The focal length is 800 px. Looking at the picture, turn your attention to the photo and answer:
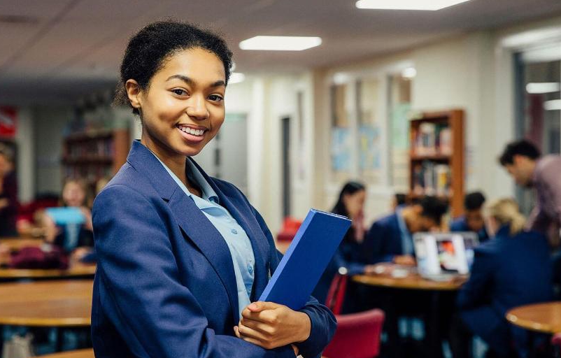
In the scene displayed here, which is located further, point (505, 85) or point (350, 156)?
point (350, 156)

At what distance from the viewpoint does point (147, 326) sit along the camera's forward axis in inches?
50.6

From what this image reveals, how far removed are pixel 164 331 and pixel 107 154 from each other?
43.7ft

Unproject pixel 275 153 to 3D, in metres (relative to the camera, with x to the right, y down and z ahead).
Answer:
(-0.09, -0.43, 13.54)

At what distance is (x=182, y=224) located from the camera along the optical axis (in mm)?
1383

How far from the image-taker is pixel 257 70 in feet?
39.5

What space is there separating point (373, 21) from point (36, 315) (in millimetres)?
4713

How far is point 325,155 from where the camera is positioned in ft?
39.6

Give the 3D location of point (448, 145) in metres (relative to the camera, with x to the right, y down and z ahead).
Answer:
(1.79, -0.36, 8.43)

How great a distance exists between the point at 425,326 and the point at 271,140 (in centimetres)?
813

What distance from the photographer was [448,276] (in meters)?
5.62

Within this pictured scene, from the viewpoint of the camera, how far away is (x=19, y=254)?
576 cm

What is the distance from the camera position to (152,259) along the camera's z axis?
1.30 meters

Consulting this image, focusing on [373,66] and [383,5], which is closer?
[383,5]

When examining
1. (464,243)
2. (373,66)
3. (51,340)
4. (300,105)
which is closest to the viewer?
(464,243)

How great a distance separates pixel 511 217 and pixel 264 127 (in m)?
8.44

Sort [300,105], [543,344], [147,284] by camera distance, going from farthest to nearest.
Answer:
[300,105] → [543,344] → [147,284]

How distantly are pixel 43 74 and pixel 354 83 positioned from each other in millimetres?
4717

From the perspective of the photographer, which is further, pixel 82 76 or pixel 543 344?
pixel 82 76

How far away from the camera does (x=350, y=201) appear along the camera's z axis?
19.6 ft

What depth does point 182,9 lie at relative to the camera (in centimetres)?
667

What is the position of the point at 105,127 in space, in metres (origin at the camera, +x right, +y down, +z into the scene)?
(-3.17, -0.93, 14.41)

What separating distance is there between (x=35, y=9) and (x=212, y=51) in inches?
226
